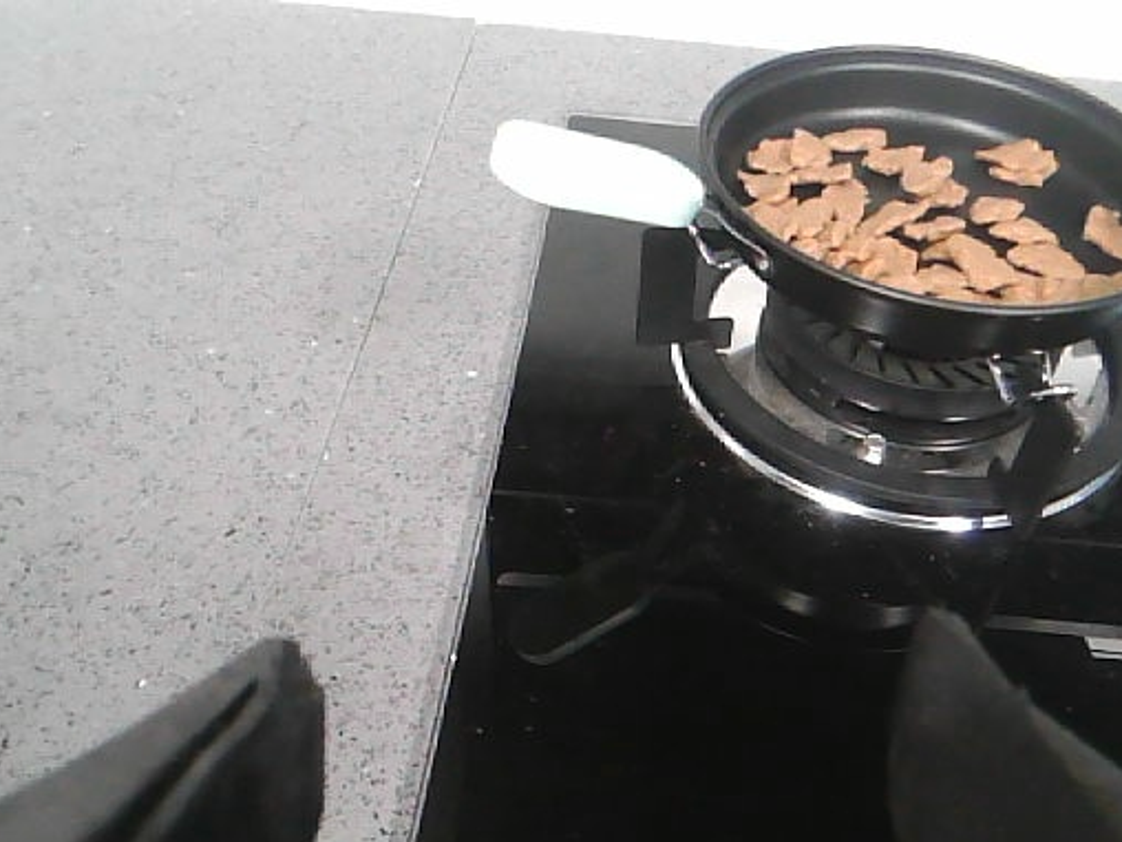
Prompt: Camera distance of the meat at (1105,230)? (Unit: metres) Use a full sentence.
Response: The z-distance from the camera to the meat at (1105,230) is 0.378m.

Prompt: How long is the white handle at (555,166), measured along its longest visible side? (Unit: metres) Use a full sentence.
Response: From one end to the other, the white handle at (555,166) is roughly 0.063m.

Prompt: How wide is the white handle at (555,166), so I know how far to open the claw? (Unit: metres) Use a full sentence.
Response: Measured across, the white handle at (555,166) comes to 0.022m.

